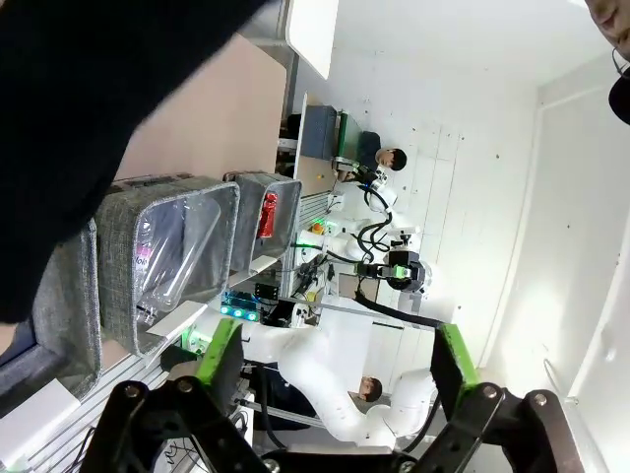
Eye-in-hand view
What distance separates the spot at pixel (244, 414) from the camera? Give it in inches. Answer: 49.3
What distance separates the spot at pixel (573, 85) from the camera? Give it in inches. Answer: 87.2
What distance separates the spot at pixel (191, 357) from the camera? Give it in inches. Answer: 35.4
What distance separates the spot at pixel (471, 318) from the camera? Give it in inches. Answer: 133.6
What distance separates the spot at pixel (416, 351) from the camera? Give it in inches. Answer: 139.1
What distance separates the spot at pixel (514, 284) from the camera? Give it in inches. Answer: 121.7
